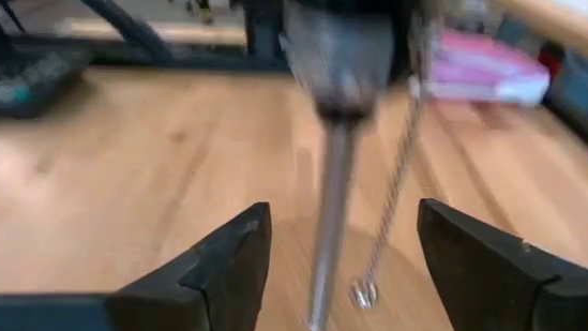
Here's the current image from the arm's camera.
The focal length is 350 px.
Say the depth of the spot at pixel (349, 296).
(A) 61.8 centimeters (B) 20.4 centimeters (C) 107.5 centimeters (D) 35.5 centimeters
(B) 20.4 centimeters
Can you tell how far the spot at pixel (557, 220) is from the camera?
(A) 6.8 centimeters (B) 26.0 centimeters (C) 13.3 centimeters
(B) 26.0 centimeters
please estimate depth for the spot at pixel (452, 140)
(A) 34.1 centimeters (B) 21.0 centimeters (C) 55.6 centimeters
(A) 34.1 centimeters
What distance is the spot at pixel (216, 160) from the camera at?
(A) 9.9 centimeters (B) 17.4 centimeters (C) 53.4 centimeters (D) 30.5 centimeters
(D) 30.5 centimeters
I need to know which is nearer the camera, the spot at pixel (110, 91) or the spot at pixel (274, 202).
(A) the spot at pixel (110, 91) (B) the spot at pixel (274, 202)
(B) the spot at pixel (274, 202)
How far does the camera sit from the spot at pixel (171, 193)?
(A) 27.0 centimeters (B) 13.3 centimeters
(A) 27.0 centimeters
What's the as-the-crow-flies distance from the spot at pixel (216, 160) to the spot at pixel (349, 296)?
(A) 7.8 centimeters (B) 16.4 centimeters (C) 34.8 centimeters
(B) 16.4 centimeters
